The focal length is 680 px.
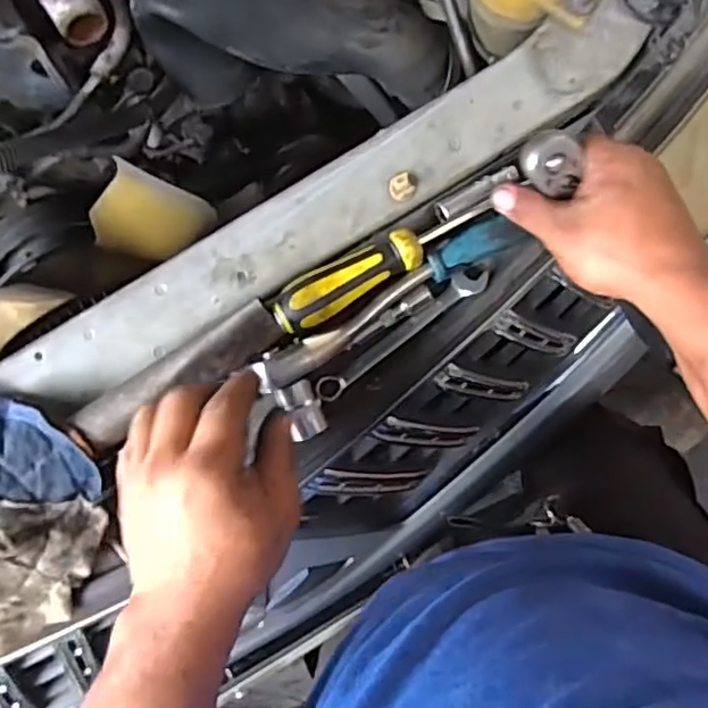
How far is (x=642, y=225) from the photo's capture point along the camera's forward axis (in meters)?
0.367

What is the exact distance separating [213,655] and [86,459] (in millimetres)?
161

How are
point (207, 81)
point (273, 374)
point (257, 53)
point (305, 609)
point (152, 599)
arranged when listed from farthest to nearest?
point (305, 609) > point (207, 81) > point (257, 53) > point (273, 374) > point (152, 599)

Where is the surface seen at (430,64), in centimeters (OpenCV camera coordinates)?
(6.7, -25.2, 58.6)

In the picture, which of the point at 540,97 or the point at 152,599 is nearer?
the point at 152,599

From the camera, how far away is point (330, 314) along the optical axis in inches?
17.70

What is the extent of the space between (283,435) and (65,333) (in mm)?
179

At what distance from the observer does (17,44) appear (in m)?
0.481

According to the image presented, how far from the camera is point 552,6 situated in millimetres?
469

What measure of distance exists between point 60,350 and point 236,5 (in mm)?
274

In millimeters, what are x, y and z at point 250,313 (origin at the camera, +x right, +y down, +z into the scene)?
(-66, -27, 446)

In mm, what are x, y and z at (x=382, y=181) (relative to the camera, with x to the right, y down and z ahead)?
(20, -119, 469)

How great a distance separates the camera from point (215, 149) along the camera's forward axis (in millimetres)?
819

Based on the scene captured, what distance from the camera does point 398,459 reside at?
22.53 inches

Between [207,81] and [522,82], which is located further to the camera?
[207,81]

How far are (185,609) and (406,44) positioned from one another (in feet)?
1.483

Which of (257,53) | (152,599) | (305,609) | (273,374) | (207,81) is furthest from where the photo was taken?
(305,609)

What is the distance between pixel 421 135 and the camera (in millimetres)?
468

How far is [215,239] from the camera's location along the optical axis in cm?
47.1

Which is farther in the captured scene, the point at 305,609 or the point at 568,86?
the point at 305,609

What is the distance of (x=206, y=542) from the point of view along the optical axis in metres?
0.352

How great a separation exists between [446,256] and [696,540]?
0.318 metres

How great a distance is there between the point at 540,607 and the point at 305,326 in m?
0.219
